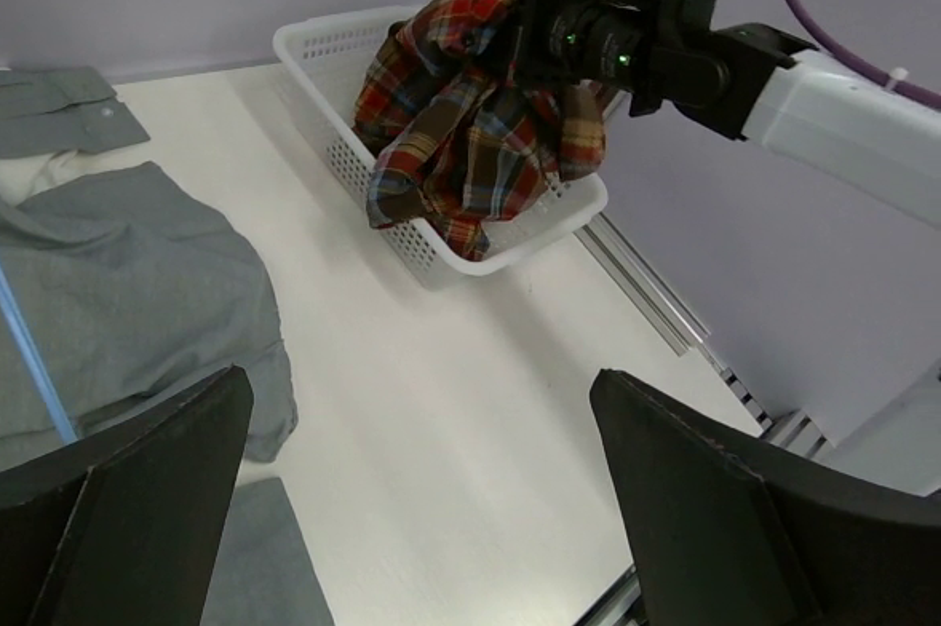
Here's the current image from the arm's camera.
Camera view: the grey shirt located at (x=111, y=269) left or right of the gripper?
left
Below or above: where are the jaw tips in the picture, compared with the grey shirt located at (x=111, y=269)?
below
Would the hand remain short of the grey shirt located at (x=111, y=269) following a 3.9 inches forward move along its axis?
yep
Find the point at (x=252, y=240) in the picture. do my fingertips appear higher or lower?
lower
